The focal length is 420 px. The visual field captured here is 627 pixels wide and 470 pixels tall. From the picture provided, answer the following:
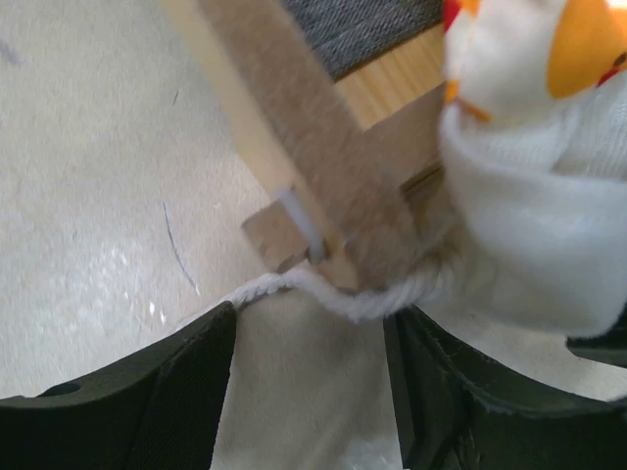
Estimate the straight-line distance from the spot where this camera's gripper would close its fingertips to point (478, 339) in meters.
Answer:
0.063

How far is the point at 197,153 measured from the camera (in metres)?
0.161

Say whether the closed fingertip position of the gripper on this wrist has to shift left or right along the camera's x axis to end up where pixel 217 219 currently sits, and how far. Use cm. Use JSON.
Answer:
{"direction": "left", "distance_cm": 3.7}

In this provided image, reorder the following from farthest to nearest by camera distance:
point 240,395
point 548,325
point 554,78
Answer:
1. point 240,395
2. point 548,325
3. point 554,78

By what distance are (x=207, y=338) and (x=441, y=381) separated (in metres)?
0.061

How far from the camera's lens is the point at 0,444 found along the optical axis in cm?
4.8

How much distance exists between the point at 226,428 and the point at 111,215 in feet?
0.286

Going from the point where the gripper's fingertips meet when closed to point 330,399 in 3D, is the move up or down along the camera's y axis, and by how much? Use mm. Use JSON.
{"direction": "down", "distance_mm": 34}

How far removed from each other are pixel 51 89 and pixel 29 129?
0.017 metres

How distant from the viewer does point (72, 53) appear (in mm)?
164

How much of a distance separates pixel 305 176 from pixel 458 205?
22 mm

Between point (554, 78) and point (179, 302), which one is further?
point (179, 302)

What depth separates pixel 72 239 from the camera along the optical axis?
0.512ft

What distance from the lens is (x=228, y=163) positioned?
0.160m

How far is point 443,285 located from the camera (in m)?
0.099

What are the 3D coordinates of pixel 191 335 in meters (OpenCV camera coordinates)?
(-0.031, 0.026, 0.109)

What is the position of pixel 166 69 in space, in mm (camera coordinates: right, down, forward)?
(-56, -63, 164)

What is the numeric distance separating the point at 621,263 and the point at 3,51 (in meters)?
0.206

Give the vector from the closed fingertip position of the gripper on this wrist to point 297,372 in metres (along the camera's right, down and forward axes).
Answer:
(-0.007, 0.024, 0.004)

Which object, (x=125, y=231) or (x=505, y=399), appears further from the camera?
(x=125, y=231)

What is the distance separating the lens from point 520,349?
0.155 m

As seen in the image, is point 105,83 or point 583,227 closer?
point 583,227

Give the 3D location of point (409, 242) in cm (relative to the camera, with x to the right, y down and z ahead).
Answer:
(1.2, 0.1, 5.3)

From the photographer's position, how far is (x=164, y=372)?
0.280 feet

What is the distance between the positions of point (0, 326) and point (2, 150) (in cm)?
6.3

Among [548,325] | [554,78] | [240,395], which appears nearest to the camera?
[554,78]

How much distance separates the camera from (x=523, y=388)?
7.3 centimetres
